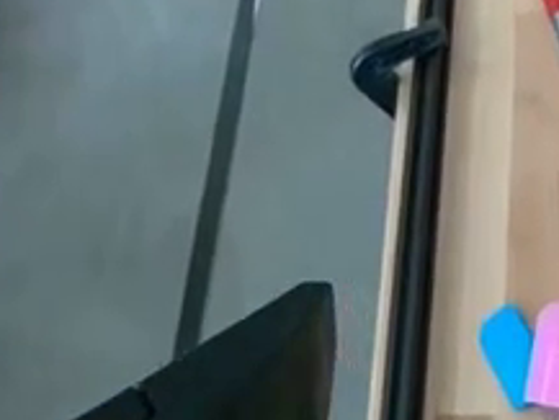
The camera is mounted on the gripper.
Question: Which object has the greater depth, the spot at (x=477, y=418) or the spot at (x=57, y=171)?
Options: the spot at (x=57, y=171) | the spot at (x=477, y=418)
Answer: the spot at (x=57, y=171)

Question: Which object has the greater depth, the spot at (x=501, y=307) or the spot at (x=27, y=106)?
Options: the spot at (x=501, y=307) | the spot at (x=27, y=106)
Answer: the spot at (x=27, y=106)

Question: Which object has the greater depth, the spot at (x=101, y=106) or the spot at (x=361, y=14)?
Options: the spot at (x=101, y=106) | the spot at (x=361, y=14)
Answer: the spot at (x=101, y=106)

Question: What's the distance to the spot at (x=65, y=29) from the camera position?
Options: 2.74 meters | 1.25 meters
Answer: 2.74 meters

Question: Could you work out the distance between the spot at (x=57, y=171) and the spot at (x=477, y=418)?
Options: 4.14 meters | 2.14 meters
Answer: 2.14 meters

